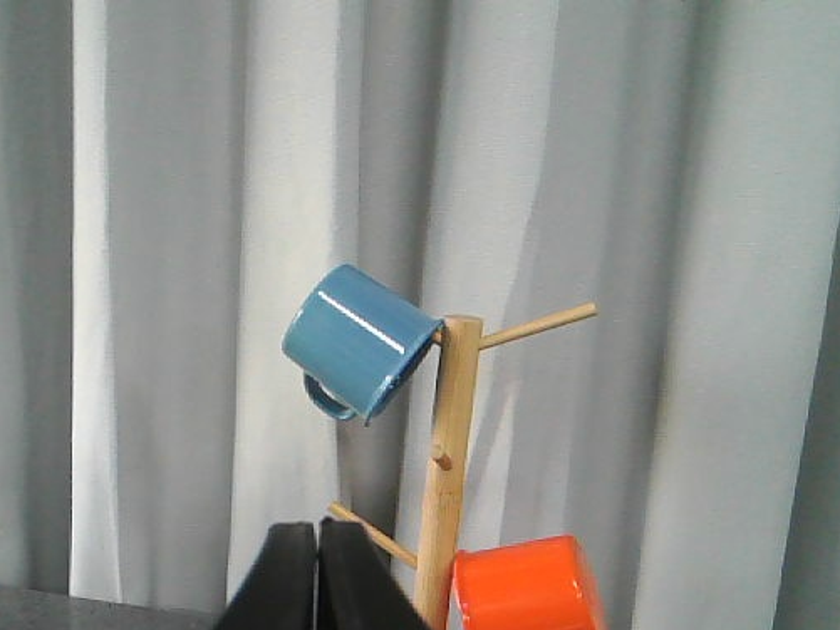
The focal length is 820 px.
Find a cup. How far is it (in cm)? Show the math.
Position in the image: (357, 339)
Edge pixels: (297, 313), (405, 380)
Span in pixels = √((405 - 297)² + (380 - 313)²) = 127 px
Physical span ≈ 7.1 cm
Distance = focal length × physical span / span in pixels = 820 × 7.1 / 127 = 45.8 cm
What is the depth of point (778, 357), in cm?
53.4
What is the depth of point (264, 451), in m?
0.645
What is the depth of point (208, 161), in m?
0.609
